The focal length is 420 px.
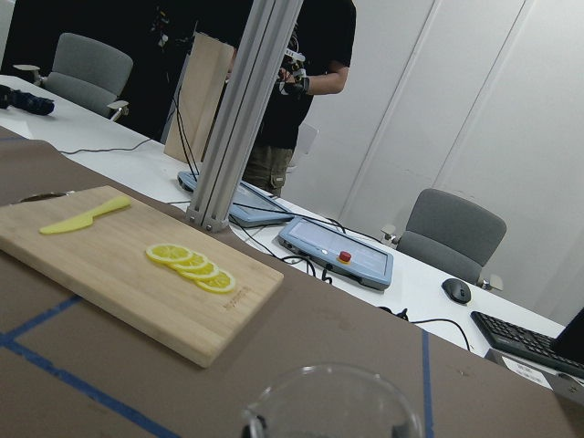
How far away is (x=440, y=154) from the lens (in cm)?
241.3

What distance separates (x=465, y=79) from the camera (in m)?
2.28

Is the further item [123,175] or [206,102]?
[206,102]

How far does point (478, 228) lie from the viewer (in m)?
2.04

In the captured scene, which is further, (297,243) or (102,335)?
(297,243)

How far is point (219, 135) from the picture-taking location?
2.175 ft

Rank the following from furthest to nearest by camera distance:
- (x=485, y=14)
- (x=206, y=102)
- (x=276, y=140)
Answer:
(x=485, y=14) → (x=276, y=140) → (x=206, y=102)

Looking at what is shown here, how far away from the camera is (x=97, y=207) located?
1.959ft

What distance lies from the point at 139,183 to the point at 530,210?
7.081ft

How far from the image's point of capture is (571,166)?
7.422 ft

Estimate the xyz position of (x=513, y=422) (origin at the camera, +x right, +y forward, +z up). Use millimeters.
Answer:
(279, 532, -259)

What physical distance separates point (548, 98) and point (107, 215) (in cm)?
235.9

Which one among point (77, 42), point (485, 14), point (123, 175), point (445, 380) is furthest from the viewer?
point (77, 42)

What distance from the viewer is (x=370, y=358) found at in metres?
0.55

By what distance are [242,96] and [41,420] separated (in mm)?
482

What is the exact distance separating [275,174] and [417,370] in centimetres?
126.9

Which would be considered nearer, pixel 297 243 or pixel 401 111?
pixel 297 243

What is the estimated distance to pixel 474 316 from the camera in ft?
3.47

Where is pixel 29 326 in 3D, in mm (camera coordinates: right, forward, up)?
(-242, 387, -100)

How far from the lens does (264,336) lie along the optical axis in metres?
0.50

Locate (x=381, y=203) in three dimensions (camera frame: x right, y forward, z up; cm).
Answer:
(54.1, 257.0, 8.9)

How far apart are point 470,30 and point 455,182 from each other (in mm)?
814

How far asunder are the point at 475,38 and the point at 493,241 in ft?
3.53
